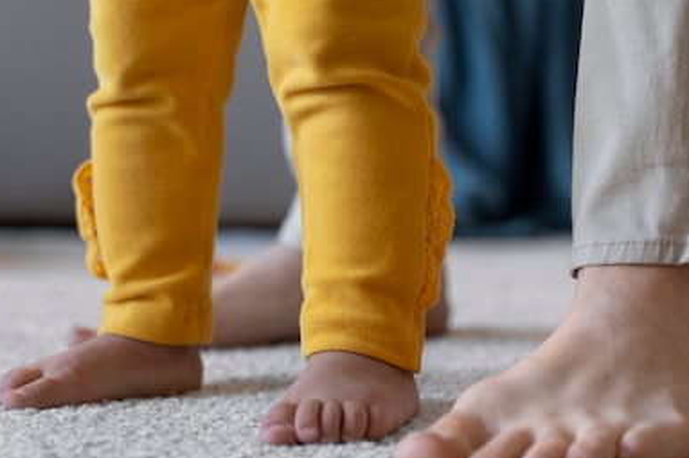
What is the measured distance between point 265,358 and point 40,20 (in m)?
1.18

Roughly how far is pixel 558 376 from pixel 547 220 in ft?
5.04

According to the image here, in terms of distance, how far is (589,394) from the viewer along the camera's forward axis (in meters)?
0.69

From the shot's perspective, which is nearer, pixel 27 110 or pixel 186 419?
pixel 186 419

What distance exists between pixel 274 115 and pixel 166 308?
1.28m

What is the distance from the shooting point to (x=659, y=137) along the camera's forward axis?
742 millimetres

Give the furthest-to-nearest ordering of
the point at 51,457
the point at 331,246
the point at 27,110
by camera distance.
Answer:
the point at 27,110
the point at 331,246
the point at 51,457

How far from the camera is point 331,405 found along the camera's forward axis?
71 cm

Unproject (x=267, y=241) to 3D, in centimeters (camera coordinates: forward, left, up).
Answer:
(208, 11, -2)

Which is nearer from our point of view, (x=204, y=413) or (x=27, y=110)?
(x=204, y=413)

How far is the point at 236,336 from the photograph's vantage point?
109 centimetres

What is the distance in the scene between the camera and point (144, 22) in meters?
0.83

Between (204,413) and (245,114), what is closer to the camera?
(204,413)

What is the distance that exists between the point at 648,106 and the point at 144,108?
29 centimetres

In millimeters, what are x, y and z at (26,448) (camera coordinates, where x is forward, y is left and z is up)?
(668, 148, -102)

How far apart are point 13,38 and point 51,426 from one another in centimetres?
144

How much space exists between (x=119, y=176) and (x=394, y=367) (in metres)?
0.20

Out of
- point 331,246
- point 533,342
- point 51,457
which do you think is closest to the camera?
point 51,457

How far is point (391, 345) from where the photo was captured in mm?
765

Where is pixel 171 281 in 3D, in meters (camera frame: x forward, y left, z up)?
(0.84, 0.10, -0.03)

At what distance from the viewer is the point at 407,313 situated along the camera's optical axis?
78 cm

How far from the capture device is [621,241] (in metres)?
0.74

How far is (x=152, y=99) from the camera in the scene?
0.84 m
